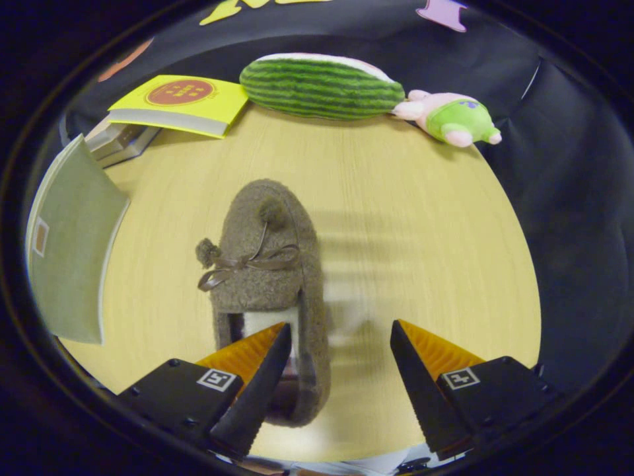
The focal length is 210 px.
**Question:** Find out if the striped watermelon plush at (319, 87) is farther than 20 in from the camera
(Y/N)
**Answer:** N

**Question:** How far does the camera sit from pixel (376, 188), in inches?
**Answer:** I'd say 10.4 in.

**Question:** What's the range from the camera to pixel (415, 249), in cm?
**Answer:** 22.8 cm or so.

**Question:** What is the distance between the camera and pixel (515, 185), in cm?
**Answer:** Its depth is about 46.3 cm.

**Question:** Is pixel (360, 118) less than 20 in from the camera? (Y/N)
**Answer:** Y

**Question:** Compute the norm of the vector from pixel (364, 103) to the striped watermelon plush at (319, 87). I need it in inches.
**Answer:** Around 3.1 in, point to point.

